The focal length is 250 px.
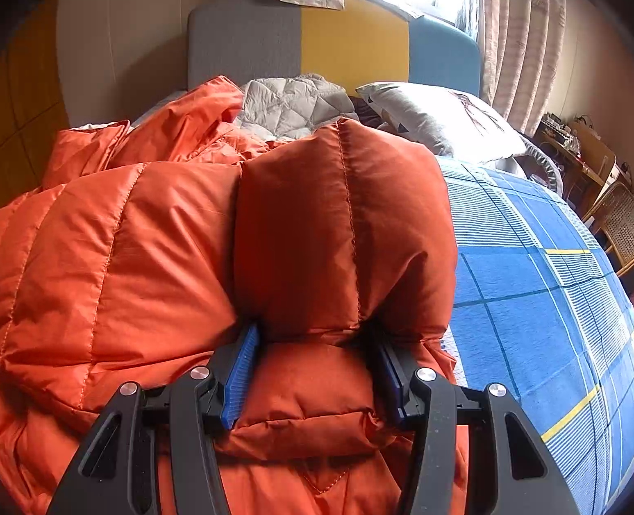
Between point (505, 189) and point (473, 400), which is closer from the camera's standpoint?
point (473, 400)

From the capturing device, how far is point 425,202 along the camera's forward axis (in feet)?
0.294

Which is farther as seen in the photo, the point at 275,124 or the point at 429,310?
the point at 275,124

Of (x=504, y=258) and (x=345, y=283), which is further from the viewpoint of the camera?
(x=504, y=258)

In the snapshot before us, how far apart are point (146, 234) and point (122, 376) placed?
6.2 centimetres

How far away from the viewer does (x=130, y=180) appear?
0.097 m

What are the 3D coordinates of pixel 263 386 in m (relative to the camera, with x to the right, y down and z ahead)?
(-0.019, 0.046, 0.079)

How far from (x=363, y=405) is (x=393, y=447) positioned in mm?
27

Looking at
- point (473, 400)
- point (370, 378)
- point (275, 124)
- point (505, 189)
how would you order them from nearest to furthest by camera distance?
point (473, 400) → point (370, 378) → point (505, 189) → point (275, 124)

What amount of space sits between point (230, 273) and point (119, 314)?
0.054 meters

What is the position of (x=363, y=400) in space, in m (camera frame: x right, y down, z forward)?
(0.016, 0.047, 0.073)

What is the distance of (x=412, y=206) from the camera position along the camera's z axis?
3.45 inches

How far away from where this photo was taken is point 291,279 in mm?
93

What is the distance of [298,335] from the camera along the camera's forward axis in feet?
0.309

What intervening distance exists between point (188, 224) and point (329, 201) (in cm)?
6.0

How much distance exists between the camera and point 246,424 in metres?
0.066

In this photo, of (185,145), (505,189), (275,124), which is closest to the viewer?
(185,145)

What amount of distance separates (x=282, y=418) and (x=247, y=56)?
0.877m

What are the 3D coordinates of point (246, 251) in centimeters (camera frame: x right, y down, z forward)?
(-2.9, -0.3, 10.0)

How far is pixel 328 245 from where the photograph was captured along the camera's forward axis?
0.291ft

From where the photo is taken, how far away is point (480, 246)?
0.601ft

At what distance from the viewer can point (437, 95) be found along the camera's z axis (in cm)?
49.8

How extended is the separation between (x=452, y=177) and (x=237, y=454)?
31.3 cm
